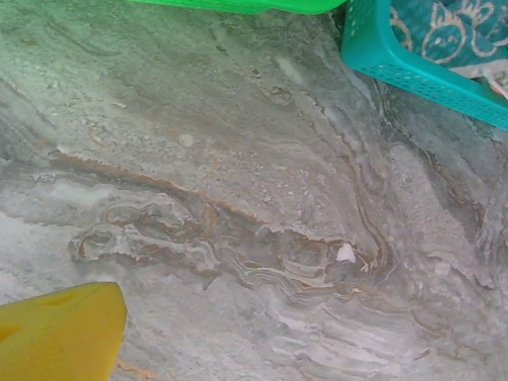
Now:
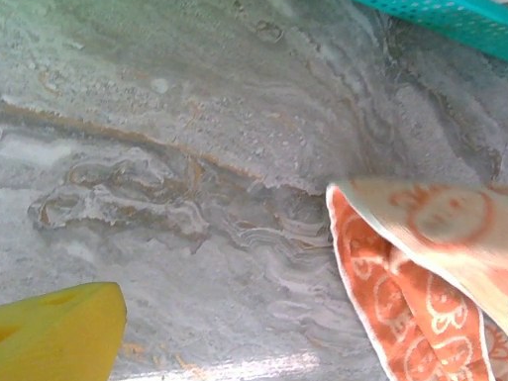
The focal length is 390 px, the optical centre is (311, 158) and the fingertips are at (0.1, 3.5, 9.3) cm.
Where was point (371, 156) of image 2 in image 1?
[366, 207]
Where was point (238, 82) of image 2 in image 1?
[252, 138]
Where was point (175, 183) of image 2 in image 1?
[193, 225]
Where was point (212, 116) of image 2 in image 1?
[229, 167]
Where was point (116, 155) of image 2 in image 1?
[145, 199]
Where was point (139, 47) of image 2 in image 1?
[171, 107]
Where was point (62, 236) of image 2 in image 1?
[95, 268]
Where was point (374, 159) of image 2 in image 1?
[369, 209]
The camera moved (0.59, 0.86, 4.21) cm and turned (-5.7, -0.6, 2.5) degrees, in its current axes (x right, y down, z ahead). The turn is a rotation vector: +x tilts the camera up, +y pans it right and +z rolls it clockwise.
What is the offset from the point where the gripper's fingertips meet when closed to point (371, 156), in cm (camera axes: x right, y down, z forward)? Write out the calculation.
Same point in image 1: (366, 207)
Lens distortion: small
With the camera's turn undone = (366, 207) rotated by (5.7, 0.6, -2.5) degrees = (371, 165)
Disparity in y = 165 - 156 = 9 px, too small to triangulate
Estimated depth ≈ 34.6 cm
Right of the camera = (x - centre x) × depth / focal length = (371 - 311) × 34.6 / 390 = 5.3 cm
Down from the camera = (y - centre y) × depth / focal length = (156 - 158) × 34.6 / 390 = -0.2 cm
From the fingertips = (right, down, depth) - fingertips = (5.3, -0.2, 34.6) - (0.1, 3.5, 9.3) = (5.2, -3.7, 25.3) cm
If I closed now, would that point be between the fingertips? no
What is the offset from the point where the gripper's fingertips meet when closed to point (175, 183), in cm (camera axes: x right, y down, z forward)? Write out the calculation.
Same point in image 1: (193, 225)
Lens distortion: small
With the camera's turn undone = (193, 225) rotated by (5.7, 0.6, -2.5) degrees = (201, 190)
Disparity in x = 201 - 175 = 26 px
Pixels from centre = 201 - 311 = -110 px
Depth = (focal length × move right - pixels from centre × move ahead) / disparity = (390 × 0.59 - (-110) × 4.21) / 26 = (230.1 - (-463.1)) / 26 = 693.2 / 26 = 26.7 cm
Right of the camera = (x - centre x) × depth / focal length = (175 - 311) × 26.7 / 390 = -9.3 cm
Down from the camera = (y - centre y) × depth / focal length = (183 - 158) × 26.7 / 390 = 1.7 cm
From the fingertips = (right, down, depth) - fingertips = (-9.3, 1.7, 26.7) - (0.1, 3.5, 9.3) = (-9.4, -1.8, 17.4) cm
If I closed now, would that point be between the fingertips? no
